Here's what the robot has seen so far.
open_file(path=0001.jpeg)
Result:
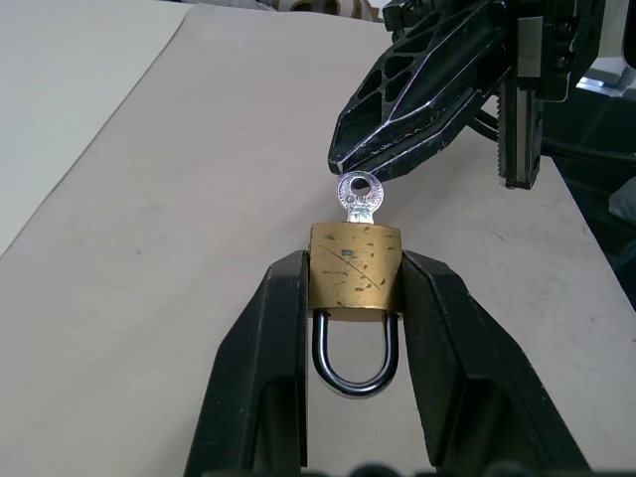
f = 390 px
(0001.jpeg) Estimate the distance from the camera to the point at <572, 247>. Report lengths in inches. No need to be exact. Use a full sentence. In camera coordinates, the point at <572, 247> has a depth of 10 inches.
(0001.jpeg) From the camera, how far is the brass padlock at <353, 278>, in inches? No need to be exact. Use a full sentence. The brass padlock at <353, 278> appears at a camera distance of 4 inches.
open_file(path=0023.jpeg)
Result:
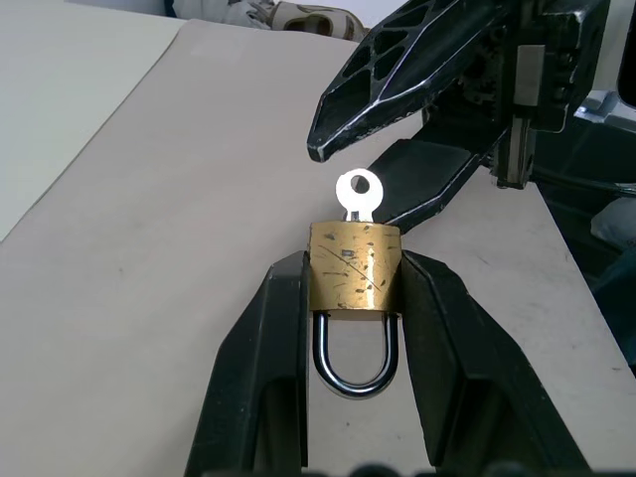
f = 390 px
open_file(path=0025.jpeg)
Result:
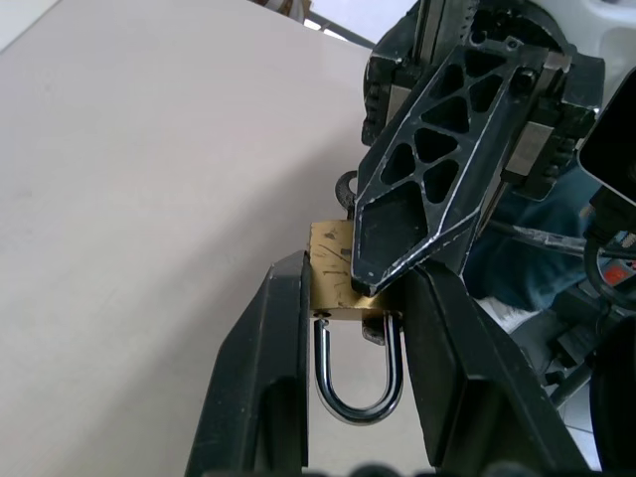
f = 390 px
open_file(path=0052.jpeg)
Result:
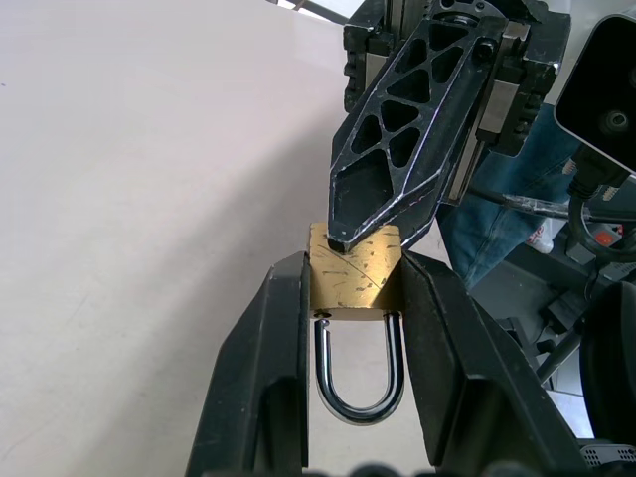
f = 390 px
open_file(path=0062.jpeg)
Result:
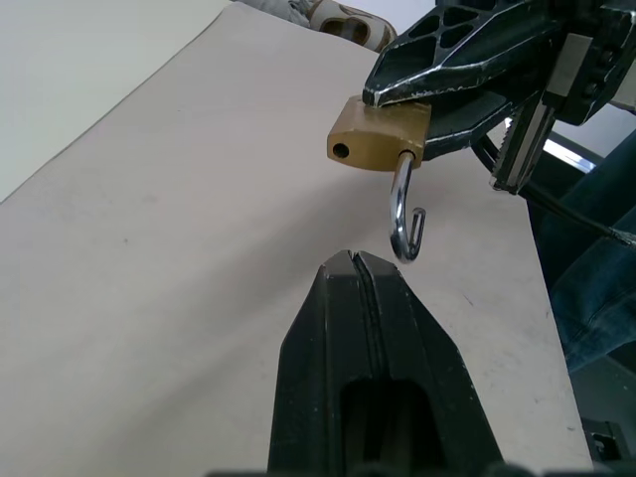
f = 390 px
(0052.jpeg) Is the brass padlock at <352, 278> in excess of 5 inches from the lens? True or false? false
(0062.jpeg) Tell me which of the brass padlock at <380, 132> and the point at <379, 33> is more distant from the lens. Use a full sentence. As for the brass padlock at <380, 132> and the point at <379, 33>, the farther away is the point at <379, 33>.
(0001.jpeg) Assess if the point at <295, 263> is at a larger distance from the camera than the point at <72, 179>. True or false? false
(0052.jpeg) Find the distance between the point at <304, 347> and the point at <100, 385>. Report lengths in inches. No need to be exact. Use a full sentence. The Euclidean distance from the point at <304, 347> to the point at <100, 385> measures 6 inches.
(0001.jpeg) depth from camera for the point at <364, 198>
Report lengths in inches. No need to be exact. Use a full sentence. The point at <364, 198> sits 4 inches from the camera.
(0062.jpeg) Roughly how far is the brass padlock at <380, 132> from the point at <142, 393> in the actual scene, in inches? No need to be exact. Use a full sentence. A straight line from the brass padlock at <380, 132> to the point at <142, 393> would be 6 inches long.
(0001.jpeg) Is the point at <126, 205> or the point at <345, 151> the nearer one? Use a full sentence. Looking at the point at <126, 205> and the point at <345, 151>, what sits nearer the lens is the point at <345, 151>.
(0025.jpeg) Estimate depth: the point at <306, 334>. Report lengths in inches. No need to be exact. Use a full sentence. The distance from the camera to the point at <306, 334> is 3 inches.
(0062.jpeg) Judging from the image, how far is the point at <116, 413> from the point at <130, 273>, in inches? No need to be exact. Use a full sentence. The distance of the point at <116, 413> from the point at <130, 273> is about 3 inches.
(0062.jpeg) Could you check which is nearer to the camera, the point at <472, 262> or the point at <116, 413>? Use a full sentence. In the comparison between the point at <472, 262> and the point at <116, 413>, the closer to the camera is the point at <116, 413>.
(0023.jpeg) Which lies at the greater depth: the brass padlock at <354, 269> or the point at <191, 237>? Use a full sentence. Between the brass padlock at <354, 269> and the point at <191, 237>, the more distant from the lens is the point at <191, 237>.
